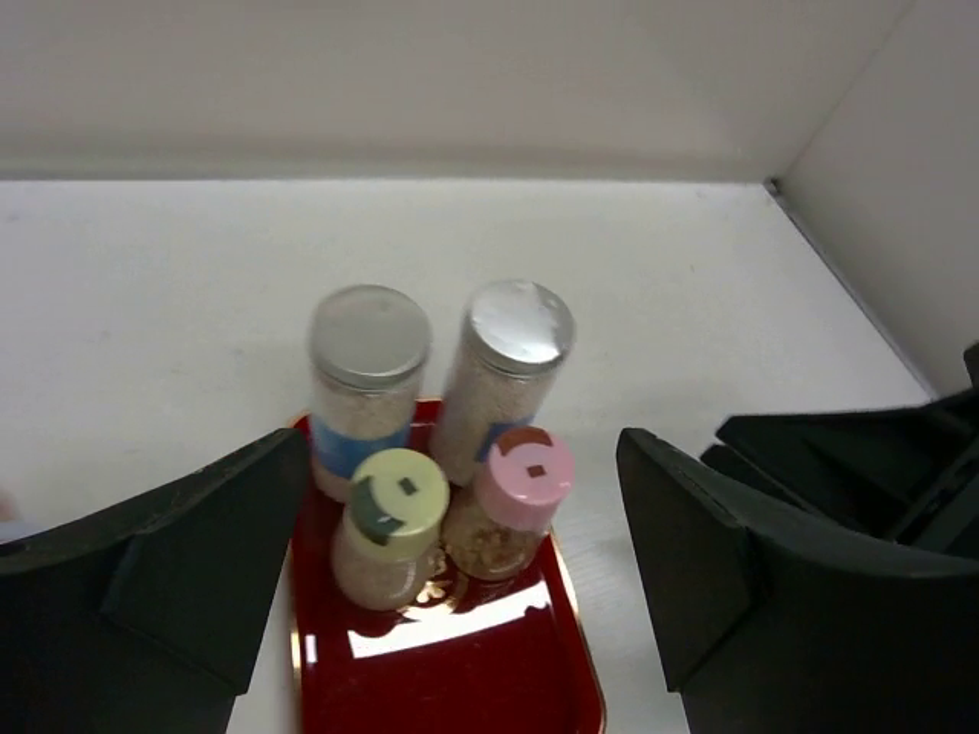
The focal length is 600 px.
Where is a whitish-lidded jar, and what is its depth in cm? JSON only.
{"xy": [369, 329], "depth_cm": 28.6}
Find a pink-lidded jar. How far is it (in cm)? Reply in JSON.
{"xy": [497, 520], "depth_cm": 32.2}
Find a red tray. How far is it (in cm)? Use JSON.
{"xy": [478, 658], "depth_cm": 35.4}
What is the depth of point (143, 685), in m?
0.082
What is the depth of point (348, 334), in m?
0.282
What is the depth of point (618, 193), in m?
0.670
